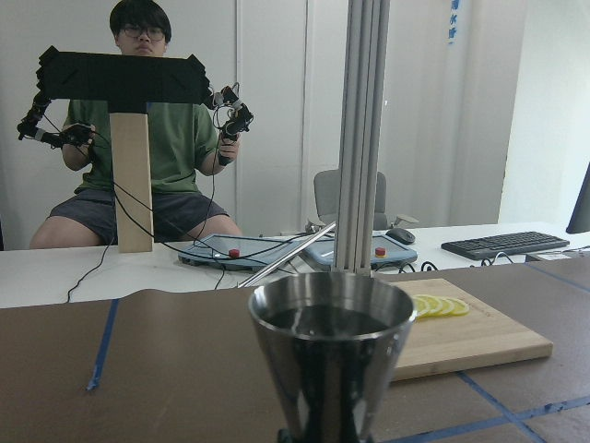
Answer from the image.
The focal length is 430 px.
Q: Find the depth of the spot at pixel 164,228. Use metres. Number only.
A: 1.535
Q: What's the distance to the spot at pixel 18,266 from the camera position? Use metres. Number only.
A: 1.110
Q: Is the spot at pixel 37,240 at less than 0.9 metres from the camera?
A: no
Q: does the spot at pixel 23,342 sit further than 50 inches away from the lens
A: no
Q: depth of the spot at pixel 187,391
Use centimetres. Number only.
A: 45.0
